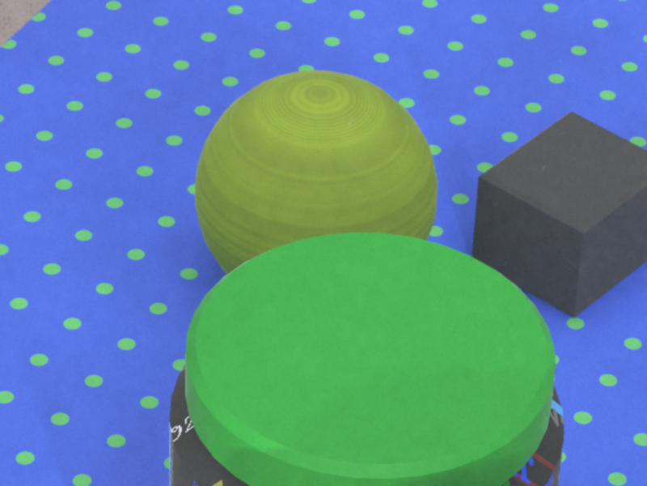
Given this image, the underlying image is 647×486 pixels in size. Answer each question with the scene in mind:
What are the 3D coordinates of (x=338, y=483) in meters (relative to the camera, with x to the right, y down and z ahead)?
(0.003, 0.047, 0.563)

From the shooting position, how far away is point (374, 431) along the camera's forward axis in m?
0.569

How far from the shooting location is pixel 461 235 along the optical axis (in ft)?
2.728

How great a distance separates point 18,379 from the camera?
2.550 feet

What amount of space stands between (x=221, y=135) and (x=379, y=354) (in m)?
0.199

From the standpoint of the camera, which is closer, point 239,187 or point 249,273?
point 249,273

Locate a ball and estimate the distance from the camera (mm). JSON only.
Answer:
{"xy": [312, 167], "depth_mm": 758}

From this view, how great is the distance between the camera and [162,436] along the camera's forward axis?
761 mm

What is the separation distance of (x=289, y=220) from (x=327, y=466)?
0.668 ft

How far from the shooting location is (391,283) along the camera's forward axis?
0.604m

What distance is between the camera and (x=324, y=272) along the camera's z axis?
60.6 cm

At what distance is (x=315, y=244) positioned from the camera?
614mm

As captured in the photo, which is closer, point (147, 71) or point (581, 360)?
point (581, 360)

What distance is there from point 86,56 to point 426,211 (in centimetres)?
16.3

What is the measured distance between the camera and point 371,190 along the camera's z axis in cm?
76.1

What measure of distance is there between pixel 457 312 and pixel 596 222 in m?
0.196

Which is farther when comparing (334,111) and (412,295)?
(334,111)

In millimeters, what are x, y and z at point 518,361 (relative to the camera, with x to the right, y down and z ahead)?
(40, 24, 586)
